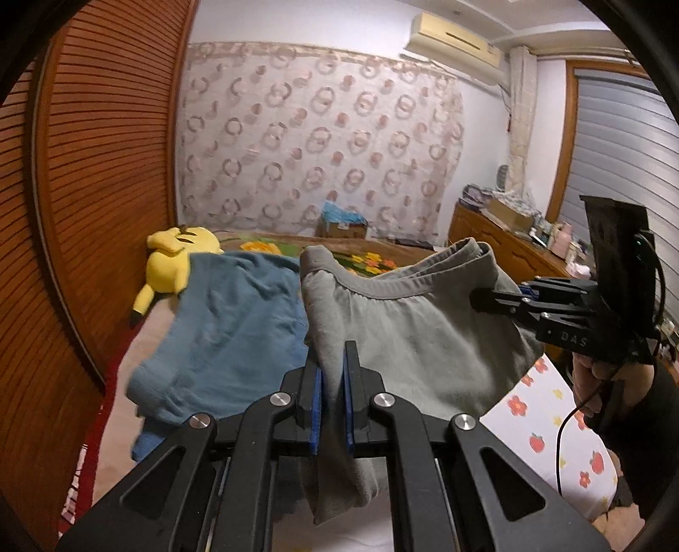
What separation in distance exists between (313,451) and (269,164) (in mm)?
1996

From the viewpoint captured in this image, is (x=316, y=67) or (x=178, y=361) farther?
(x=316, y=67)

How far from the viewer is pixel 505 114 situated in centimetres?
162.2

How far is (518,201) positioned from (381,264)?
53.81 inches

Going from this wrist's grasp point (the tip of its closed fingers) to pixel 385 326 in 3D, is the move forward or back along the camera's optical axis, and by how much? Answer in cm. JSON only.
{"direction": "forward", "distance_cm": 2.3}

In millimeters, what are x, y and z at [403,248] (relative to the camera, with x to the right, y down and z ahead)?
(408, -222, 1484)

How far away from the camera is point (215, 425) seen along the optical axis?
0.206 feet

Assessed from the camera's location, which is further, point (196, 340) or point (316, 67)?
point (316, 67)

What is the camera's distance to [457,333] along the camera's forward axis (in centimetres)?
15.9

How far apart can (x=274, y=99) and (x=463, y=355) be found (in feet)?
6.546

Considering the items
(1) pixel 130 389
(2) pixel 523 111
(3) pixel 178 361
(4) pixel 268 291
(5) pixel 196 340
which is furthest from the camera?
(2) pixel 523 111

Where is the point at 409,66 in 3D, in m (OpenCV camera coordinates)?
(0.577, -1.672, 1.425)

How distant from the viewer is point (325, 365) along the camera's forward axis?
9.9 centimetres

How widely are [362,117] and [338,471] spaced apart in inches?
80.52

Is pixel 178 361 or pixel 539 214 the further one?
pixel 539 214

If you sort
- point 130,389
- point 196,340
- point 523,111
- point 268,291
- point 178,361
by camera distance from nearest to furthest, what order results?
1. point 130,389
2. point 178,361
3. point 196,340
4. point 268,291
5. point 523,111

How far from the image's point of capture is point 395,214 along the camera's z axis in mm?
2030

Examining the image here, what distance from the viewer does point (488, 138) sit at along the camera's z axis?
1.751 m

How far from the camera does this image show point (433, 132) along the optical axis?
5.611ft

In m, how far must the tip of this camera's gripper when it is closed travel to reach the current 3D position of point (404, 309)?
0.061

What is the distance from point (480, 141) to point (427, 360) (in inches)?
94.70

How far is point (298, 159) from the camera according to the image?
176.3 cm

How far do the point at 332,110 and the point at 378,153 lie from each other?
473 mm

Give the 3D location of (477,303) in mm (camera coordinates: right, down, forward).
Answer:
(101, 11, 165)

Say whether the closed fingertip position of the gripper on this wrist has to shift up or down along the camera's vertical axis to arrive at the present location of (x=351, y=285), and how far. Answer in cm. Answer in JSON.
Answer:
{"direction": "up", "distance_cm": 3.6}

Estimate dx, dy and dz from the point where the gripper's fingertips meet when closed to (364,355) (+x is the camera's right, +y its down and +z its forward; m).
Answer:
(0.016, 0.001, 0.005)

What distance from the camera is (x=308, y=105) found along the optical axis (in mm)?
1561
